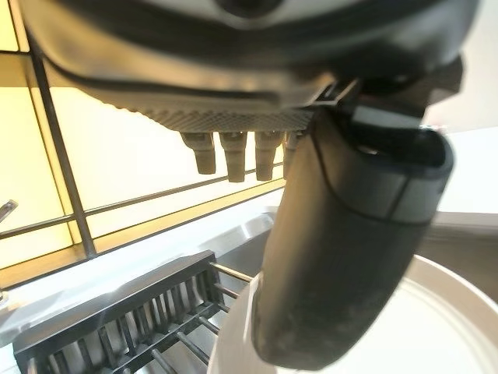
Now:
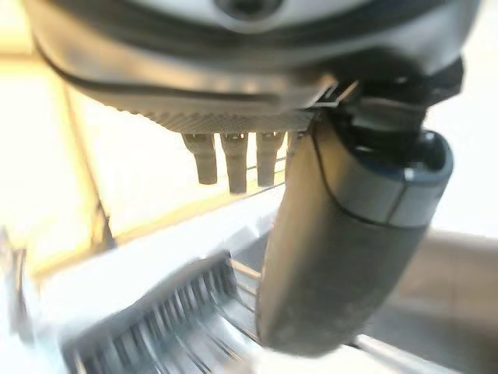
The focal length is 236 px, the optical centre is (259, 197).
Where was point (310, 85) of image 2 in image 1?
on the gripper
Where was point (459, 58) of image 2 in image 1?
on the gripper
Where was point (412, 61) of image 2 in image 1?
on the gripper
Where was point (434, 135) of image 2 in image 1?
on the gripper
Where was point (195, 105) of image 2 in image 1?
on the gripper
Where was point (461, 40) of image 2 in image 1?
on the gripper
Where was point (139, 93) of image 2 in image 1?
on the gripper
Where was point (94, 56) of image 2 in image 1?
on the gripper
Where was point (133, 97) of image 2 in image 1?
on the gripper
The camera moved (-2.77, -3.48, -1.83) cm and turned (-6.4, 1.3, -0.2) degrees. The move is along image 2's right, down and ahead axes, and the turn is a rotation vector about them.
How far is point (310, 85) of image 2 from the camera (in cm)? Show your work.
Match in image 1: it moves with the camera, so can't triangulate
Depth ≈ 5.2 cm
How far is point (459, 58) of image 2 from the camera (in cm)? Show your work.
Match in image 1: it moves with the camera, so can't triangulate
Depth ≈ 4.8 cm
